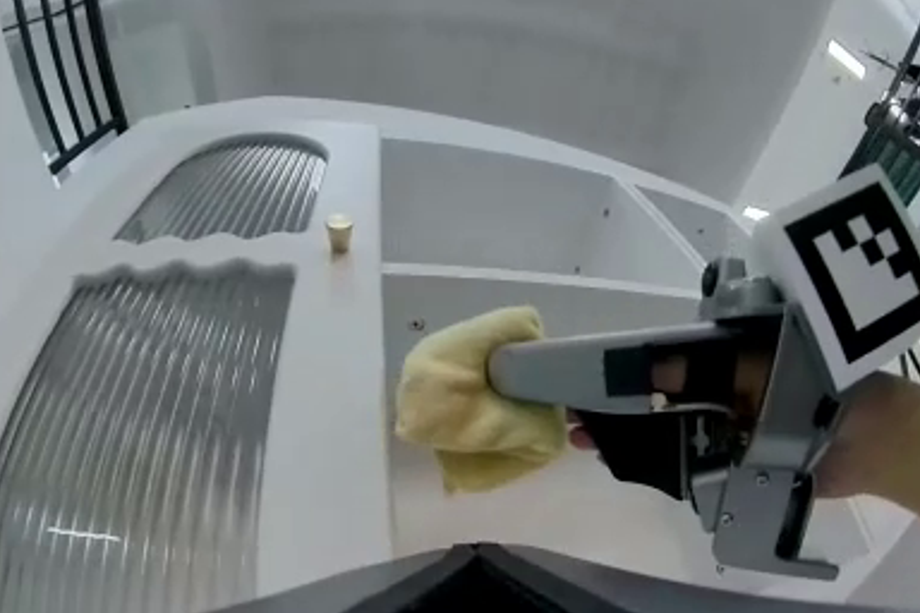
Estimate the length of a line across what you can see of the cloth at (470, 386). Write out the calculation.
Physical size ~ 8.7 cm
Edges: (455, 324), (496, 486)
Apparent size = sqrt((496 - 455)**2 + (486 - 324)**2) = 167 px
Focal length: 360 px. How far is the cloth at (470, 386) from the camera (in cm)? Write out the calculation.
Depth = focal length * physical size / apparent size = 360 * 8.7 / 167 = 18.8 cm
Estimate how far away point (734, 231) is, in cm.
61.4
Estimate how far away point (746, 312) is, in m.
0.113
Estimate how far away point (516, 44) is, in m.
2.735
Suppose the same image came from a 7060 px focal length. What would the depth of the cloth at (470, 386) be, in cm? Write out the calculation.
Depth = focal length * physical size / apparent size = 7060 * 8.7 / 167 = 367.8 cm
